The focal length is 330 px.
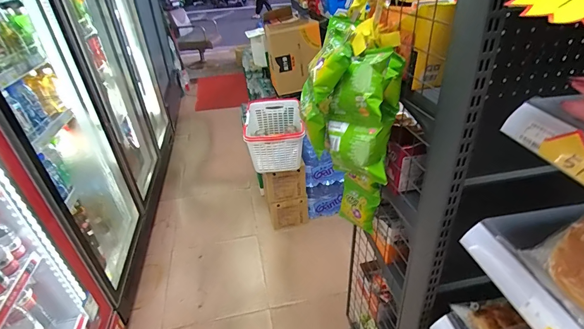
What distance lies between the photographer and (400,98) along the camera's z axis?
64.9 centimetres

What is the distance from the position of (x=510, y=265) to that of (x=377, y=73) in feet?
1.15

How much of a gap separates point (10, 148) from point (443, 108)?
1.62 metres

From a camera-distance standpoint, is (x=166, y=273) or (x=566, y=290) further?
(x=166, y=273)

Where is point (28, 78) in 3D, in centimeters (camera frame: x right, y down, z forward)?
(-110.5, -36.0, 138.8)

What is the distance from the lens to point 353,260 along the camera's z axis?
114.8 cm

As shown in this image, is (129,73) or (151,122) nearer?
(129,73)

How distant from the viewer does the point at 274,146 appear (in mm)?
1683

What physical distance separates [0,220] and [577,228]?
1339mm

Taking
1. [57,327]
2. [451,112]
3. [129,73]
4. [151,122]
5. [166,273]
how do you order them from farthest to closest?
1. [151,122]
2. [129,73]
3. [166,273]
4. [57,327]
5. [451,112]

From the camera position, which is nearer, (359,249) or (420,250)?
(420,250)

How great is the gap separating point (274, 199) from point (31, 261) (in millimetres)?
1112

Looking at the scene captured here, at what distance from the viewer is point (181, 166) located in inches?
101.49

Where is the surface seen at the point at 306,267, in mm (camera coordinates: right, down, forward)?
(75, 538, 1731)

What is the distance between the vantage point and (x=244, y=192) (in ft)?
7.52

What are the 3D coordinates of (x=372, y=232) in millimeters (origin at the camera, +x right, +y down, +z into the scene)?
(217, 185, 898)

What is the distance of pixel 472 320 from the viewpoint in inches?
24.11

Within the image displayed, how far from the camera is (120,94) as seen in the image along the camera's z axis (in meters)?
2.17

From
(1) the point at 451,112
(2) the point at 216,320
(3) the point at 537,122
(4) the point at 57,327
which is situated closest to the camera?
(3) the point at 537,122

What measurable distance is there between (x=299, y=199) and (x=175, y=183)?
1012 mm

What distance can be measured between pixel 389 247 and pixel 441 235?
0.943ft

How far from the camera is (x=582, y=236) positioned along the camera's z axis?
0.41 metres

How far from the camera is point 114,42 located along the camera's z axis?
215.3 centimetres
